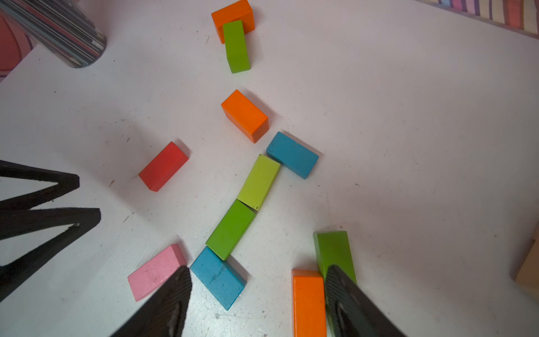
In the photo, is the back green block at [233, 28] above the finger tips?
yes

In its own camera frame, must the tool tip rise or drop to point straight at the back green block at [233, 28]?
up

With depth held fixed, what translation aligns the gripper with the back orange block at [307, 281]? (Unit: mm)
45 to the right, 85 down

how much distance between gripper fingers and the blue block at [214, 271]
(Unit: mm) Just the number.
136

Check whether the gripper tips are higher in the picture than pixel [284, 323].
yes

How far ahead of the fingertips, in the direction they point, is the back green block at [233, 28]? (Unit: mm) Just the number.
270

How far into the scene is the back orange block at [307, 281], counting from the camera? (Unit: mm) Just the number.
182

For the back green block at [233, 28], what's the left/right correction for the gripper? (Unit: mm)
43 to the left

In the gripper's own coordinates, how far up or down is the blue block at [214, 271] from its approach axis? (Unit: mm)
100 down

